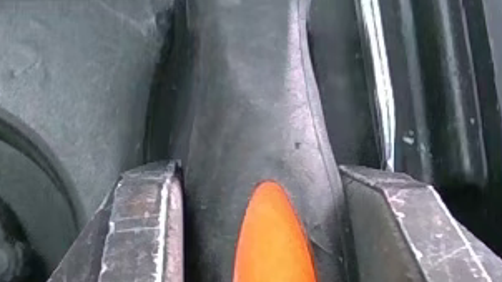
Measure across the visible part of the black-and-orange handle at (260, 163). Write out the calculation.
Physical span ≈ 2.0 cm
Opposite edges: (186, 172), (331, 156)
Apparent span = √((331 - 186)² + (172 - 156)²) = 146 px
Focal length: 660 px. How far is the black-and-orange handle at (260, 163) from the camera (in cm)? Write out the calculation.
Depth = focal length · physical span / apparent span = 660 · 2.0 / 146 = 9.0 cm
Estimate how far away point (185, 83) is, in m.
0.11
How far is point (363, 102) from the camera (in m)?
0.12
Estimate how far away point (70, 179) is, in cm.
10.4
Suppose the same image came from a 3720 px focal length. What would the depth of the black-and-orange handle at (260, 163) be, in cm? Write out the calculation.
Depth = focal length · physical span / apparent span = 3720 · 2.0 / 146 = 51.0 cm
